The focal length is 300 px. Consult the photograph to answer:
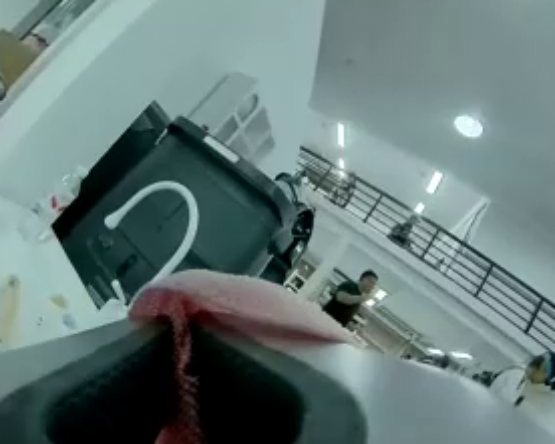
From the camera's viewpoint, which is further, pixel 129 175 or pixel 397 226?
pixel 397 226

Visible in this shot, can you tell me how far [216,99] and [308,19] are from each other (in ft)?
4.759

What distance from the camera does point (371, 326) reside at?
578.4cm

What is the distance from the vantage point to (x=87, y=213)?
924 millimetres

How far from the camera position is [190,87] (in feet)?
6.405

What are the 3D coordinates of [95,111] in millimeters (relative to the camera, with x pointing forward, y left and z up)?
(688, 489, 297)

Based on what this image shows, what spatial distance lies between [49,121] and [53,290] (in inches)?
16.96

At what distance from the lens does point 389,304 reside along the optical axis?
5.937m

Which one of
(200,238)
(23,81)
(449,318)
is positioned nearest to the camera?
(200,238)

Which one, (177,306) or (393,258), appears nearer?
(177,306)

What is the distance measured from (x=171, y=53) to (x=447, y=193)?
21.321 ft

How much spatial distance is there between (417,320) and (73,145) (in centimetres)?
628.6

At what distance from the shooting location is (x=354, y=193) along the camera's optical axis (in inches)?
257.81

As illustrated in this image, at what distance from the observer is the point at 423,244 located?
6.167m

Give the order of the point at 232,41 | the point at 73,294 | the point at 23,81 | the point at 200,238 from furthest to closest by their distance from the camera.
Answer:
the point at 232,41
the point at 23,81
the point at 200,238
the point at 73,294

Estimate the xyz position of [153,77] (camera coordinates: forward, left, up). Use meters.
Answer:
(0.776, 0.353, 0.428)

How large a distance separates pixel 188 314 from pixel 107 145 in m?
0.858

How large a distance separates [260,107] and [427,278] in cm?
499.1

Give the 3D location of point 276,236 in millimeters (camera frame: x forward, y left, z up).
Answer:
(1006, 2, -46)

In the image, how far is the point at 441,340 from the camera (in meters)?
5.424

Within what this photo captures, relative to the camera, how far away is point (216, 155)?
0.914 metres

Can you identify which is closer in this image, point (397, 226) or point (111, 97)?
point (111, 97)

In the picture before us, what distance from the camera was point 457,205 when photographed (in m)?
6.020
